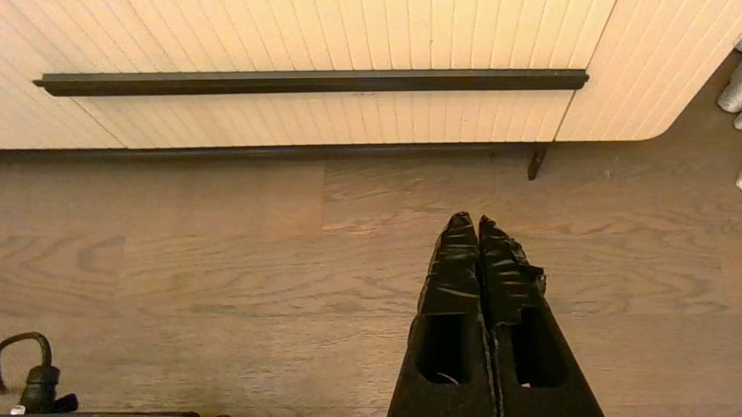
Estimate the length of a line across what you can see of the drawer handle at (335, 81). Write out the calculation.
Actual span: about 59.5 cm
Endpoints: (36, 85), (587, 79)
Span in the image = sqrt((587 - 36)^2 + (85 - 79)^2) = 551 px
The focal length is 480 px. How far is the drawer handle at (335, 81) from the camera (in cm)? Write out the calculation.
Distance from the camera = focal length * actual span / span in the image = 480 * 59.5 / 551 = 51.8 cm
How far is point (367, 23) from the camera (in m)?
0.459
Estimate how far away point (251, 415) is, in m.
0.668
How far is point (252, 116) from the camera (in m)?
0.606
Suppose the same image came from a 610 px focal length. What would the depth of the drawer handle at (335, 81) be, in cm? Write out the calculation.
Distance from the camera = focal length * actual span / span in the image = 610 * 59.5 / 551 = 65.9 cm
